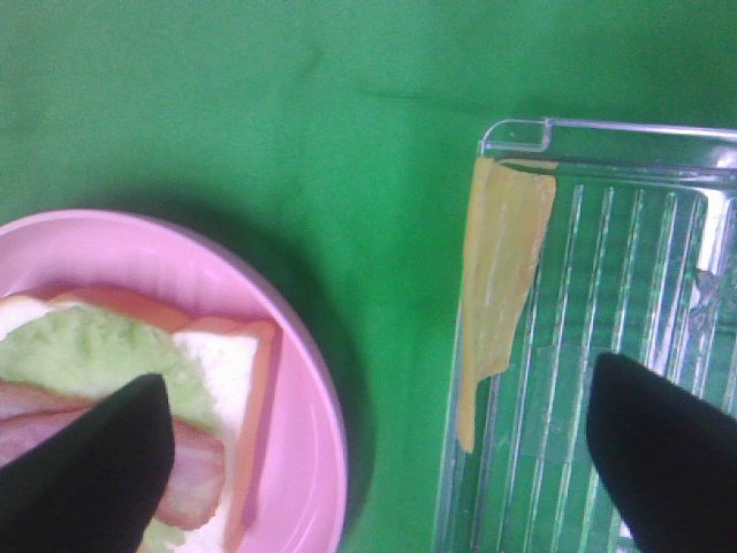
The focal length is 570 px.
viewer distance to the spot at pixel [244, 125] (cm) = 25.0
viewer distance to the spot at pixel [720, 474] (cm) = 7.9
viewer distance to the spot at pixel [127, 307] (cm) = 24.7
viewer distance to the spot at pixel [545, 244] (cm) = 23.4
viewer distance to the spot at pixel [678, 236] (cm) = 22.4
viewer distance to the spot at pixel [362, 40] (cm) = 23.7
